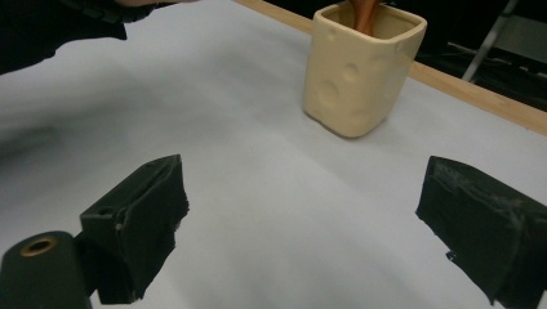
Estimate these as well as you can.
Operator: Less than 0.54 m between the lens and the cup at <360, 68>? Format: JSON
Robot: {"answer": true}
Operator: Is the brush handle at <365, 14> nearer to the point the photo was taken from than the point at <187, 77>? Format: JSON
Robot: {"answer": true}
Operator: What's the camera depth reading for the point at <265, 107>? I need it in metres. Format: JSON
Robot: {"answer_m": 0.334}
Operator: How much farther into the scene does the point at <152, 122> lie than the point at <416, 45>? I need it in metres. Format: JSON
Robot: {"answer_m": 0.055}
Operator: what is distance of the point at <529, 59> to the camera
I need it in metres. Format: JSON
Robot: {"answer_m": 1.365}
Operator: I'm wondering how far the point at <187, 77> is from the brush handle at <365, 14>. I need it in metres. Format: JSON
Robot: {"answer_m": 0.229}
